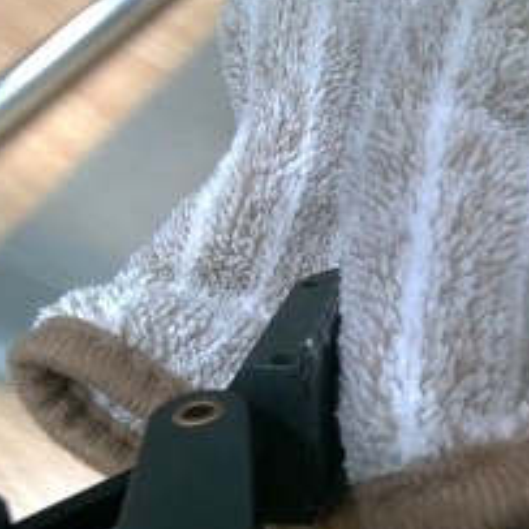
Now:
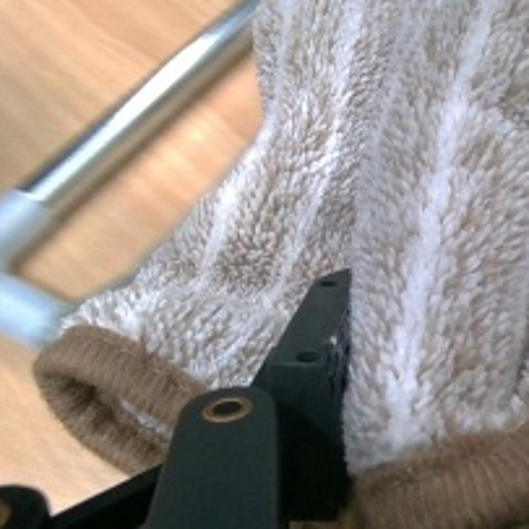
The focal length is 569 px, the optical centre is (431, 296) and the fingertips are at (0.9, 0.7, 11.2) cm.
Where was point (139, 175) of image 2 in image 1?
out of view
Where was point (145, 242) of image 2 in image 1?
[3, 228]
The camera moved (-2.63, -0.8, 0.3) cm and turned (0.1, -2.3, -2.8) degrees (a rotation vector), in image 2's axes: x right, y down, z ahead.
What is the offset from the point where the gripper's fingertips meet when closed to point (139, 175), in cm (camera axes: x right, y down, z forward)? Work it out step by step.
In image 1: out of view, so can't triangulate
Depth by eye ≈ 14.1 cm
Right of the camera = (x − centre x) × depth / focal length = (139 − 431) × 14.1 / 569 = -7.2 cm
Down from the camera = (y − centre y) × depth / focal length = (175 − 296) × 14.1 / 569 = -3.0 cm
From the fingertips = (right, down, depth) − fingertips = (-7.2, -3.0, 14.1) − (0.9, 0.7, 11.2) = (-8.1, -3.7, 2.9) cm
Is that point where the fingertips would close? no
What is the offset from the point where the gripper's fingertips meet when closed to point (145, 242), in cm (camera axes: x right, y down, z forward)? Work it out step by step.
In image 1: (3, 228)
Lens distortion: small
With the camera's turn undone = (3, 228) rotated by (-0.1, 2.3, 2.8) degrees = (41, 211)
Disparity in x = 41 − 145 = -104 px
Pixels from centre = 41 − 431 = -390 px
Depth = (focal length × move right − pixels from centre × move ahead) / disparity = (569 × (-2.63) − (-390) × 0.3) / (-104) = (-1496.47 − (-117)) / (-104) = -1379.47 / (-104) = 13.3 cm
Right of the camera = (x − centre x) × depth / focal length = (145 − 431) × 13.3 / 569 = -6.7 cm
Down from the camera = (y − centre y) × depth / focal length = (242 − 296) × 13.3 / 569 = -1.3 cm
From the fingertips = (right, down, depth) − fingertips = (-6.7, -1.3, 13.3) − (0.9, 0.7, 11.2) = (-7.6, -2.0, 2.1) cm
Is that point where the fingertips would close? no
